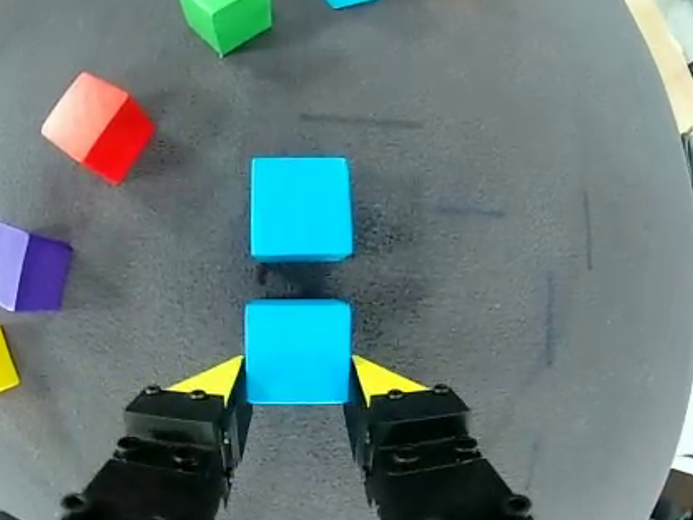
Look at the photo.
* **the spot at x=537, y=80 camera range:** 160 millimetres
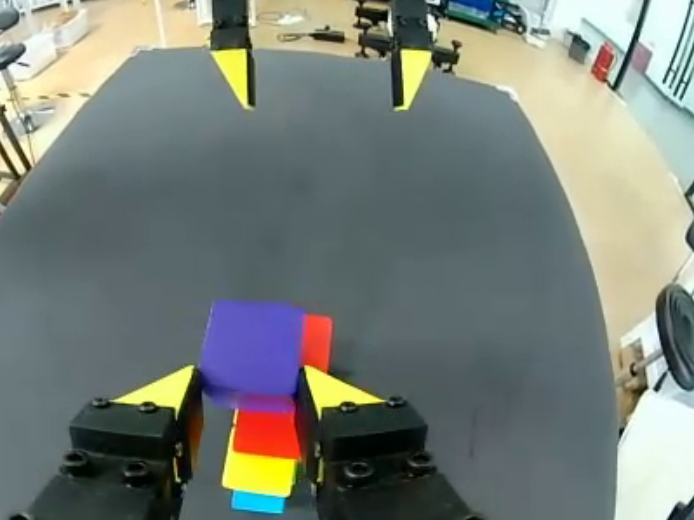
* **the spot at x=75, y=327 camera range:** 234 millimetres
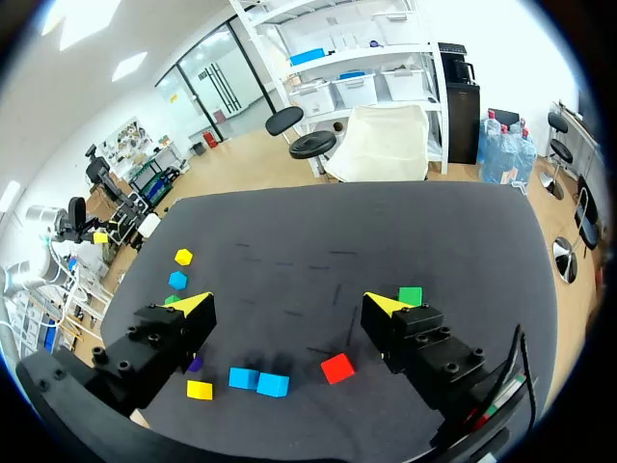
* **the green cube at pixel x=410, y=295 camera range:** 208 millimetres
